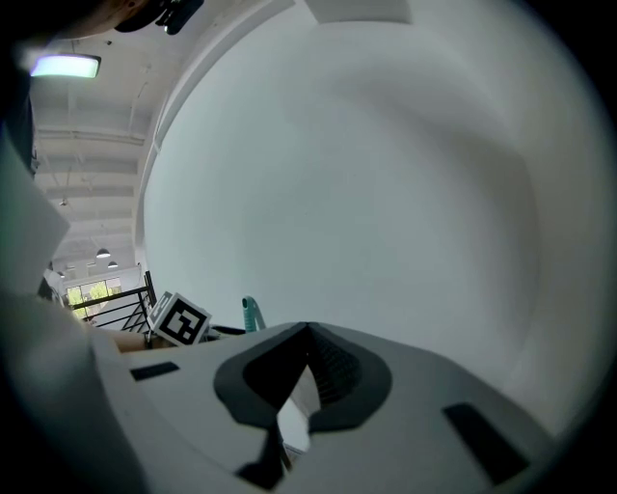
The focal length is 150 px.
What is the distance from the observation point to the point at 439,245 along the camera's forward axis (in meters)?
0.13

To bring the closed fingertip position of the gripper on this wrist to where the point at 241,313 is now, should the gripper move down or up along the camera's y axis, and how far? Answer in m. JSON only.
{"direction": "down", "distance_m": 0.099}

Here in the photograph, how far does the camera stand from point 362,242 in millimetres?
175

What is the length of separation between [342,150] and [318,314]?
0.782 ft

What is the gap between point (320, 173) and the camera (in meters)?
0.19

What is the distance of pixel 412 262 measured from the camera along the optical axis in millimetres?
150

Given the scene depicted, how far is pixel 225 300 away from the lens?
0.33 metres

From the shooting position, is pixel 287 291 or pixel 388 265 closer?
pixel 388 265

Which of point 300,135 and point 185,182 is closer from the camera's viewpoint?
point 300,135

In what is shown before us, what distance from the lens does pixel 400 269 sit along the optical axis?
156 millimetres

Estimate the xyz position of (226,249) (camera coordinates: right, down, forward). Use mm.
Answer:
(-190, 4, 305)

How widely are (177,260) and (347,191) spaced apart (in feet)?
2.30

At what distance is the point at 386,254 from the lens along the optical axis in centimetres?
16.3

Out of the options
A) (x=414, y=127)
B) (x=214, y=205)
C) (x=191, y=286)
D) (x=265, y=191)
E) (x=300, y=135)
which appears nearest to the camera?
(x=414, y=127)

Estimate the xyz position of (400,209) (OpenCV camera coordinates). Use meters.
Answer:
(0.106, -0.044, 0.151)

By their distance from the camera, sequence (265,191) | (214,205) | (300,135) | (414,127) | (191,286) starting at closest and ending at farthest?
(414,127) < (300,135) < (265,191) < (214,205) < (191,286)

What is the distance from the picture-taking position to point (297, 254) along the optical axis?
0.720 ft

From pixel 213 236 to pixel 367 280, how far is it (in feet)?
1.17

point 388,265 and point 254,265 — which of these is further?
point 254,265

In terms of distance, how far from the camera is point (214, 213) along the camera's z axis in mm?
318

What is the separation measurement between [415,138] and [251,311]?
1.282ft

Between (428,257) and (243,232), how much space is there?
30.1 centimetres

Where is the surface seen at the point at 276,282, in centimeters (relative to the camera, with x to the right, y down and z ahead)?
(-5.8, 6.0, 24.5)

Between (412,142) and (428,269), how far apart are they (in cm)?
15.5

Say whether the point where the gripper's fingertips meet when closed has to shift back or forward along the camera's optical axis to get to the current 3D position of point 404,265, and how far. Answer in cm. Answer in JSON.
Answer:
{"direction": "forward", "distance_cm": 4.8}

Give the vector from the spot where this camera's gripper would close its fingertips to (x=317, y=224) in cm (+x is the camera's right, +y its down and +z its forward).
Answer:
(1.8, -8.5, 9.4)

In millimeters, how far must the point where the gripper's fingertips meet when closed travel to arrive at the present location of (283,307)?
151
